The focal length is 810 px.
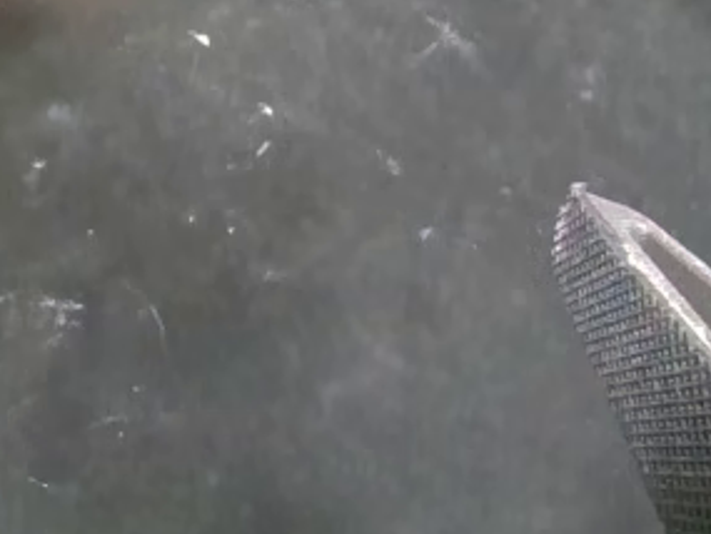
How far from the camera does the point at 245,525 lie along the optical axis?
0.804ft

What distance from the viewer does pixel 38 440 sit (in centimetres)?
23.7

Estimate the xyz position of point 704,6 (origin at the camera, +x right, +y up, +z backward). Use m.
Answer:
(0.141, 0.108, -0.366)

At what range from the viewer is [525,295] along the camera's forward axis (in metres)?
0.299

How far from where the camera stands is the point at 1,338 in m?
0.244

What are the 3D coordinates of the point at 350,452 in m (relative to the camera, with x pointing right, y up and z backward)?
(-0.003, -0.059, -0.261)

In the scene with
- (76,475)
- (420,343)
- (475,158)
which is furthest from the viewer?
(475,158)

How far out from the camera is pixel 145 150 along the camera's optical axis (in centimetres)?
27.8

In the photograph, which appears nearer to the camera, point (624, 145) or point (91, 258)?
point (91, 258)

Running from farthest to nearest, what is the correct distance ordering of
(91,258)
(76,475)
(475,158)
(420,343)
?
(475,158)
(420,343)
(91,258)
(76,475)

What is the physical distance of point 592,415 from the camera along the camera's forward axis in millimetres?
290

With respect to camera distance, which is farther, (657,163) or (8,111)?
(657,163)

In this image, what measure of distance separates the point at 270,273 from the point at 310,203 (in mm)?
30

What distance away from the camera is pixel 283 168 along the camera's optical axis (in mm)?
289

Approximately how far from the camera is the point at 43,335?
0.813ft

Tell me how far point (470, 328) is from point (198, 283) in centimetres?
9.4

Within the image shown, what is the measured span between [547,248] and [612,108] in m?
0.068

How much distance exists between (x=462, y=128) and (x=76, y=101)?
144 millimetres

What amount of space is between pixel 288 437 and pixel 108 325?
6.8cm

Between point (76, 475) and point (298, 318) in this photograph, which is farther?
point (298, 318)

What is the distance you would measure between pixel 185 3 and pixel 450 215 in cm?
12.8

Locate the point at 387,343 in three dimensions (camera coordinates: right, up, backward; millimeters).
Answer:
(10, -25, -278)

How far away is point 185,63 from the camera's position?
29.3 cm
